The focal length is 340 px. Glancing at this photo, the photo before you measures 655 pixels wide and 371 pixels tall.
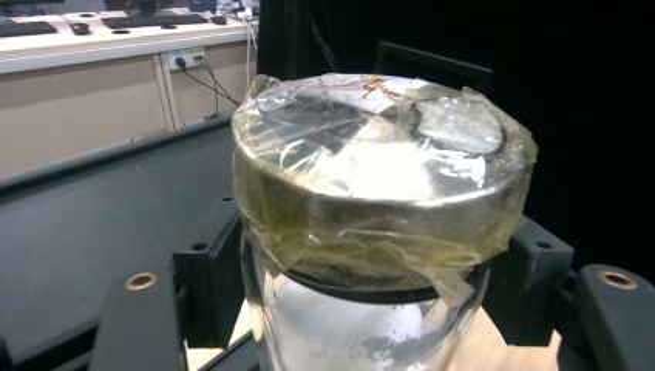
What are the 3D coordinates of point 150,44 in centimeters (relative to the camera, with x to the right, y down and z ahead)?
(-72.4, -58.0, 136.5)

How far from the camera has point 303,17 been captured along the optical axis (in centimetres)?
135.5

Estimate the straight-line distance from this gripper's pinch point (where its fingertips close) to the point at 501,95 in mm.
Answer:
1139

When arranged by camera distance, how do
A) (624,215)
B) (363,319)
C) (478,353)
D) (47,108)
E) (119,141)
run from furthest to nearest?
(119,141)
(47,108)
(624,215)
(478,353)
(363,319)

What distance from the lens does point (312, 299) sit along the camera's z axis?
0.216 feet

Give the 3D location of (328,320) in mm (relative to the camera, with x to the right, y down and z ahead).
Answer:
(0, 27, 68)

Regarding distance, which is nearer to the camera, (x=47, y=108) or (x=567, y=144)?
(x=567, y=144)

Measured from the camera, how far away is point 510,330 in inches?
3.11

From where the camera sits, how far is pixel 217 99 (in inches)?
67.28

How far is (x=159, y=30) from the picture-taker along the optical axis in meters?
1.47

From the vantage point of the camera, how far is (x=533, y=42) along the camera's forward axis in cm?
96.1

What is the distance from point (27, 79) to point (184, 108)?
1.890 feet

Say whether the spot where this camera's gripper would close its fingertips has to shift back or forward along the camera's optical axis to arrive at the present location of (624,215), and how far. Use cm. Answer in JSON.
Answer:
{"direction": "forward", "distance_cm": 82.8}

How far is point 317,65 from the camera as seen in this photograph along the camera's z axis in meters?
1.53

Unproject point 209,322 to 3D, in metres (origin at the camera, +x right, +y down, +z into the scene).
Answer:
(-0.026, 0.030, 0.074)

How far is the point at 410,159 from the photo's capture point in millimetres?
62

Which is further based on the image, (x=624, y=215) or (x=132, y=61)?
(x=132, y=61)

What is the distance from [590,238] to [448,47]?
29.76 inches

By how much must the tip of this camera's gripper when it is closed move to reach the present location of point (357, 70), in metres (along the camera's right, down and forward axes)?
(0.119, -0.493, 1.301)

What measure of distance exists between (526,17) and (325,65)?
0.81m

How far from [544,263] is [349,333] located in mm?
44

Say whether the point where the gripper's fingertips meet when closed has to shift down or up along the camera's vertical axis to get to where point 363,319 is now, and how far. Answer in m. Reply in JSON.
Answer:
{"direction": "down", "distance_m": 0.019}

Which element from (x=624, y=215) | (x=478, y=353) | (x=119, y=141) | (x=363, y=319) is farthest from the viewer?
(x=119, y=141)

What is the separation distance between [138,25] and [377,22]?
1.05 metres

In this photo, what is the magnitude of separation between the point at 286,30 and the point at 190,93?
1.840 ft

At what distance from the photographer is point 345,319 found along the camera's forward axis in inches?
2.61

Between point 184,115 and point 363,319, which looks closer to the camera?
point 363,319
